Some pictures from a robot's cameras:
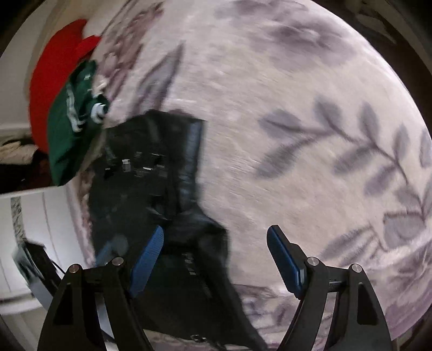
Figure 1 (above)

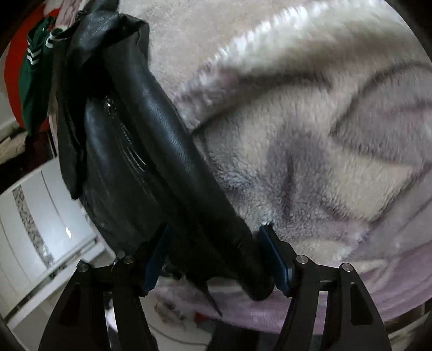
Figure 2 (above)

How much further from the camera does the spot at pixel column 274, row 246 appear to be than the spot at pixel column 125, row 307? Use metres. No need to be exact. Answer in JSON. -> {"value_m": 0.04}
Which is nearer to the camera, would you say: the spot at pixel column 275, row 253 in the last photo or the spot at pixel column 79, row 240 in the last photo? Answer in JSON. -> {"value": "spot at pixel column 275, row 253 in the last photo"}
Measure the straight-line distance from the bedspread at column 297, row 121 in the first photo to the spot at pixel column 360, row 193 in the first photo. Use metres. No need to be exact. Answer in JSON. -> {"value_m": 0.12}
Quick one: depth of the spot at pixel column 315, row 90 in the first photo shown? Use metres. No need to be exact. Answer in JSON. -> {"value_m": 0.16}
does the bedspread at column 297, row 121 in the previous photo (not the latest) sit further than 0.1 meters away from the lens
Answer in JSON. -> {"value": true}
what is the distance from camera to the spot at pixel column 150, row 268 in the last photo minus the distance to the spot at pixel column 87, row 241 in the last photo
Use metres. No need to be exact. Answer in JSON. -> {"value_m": -1.10}
